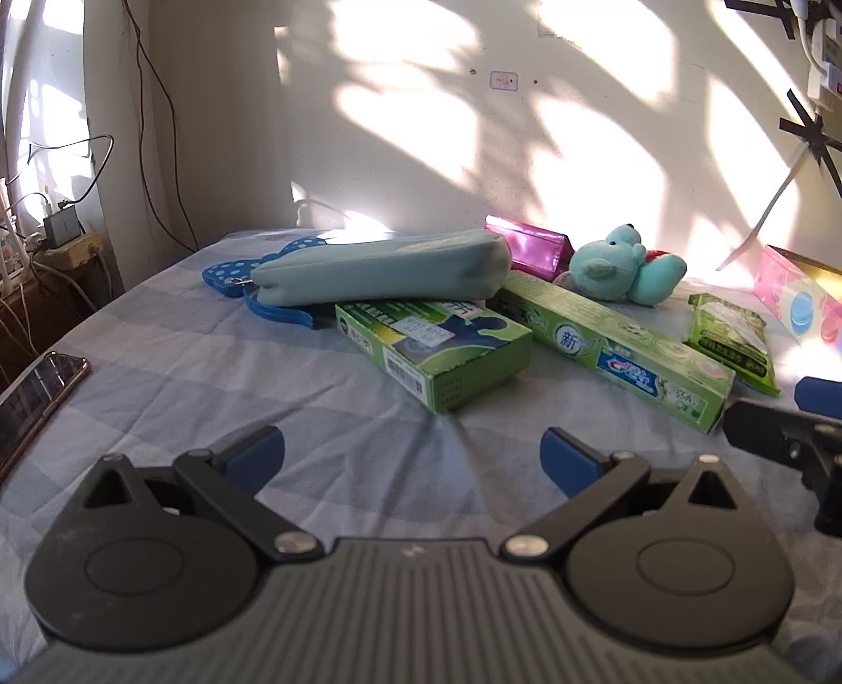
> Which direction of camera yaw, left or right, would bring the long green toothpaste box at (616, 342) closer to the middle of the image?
right
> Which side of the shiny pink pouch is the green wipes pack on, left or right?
right
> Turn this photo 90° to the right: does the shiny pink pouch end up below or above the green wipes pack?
above
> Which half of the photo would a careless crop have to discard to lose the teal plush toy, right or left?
right
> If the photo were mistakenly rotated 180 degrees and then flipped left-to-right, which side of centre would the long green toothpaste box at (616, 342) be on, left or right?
right
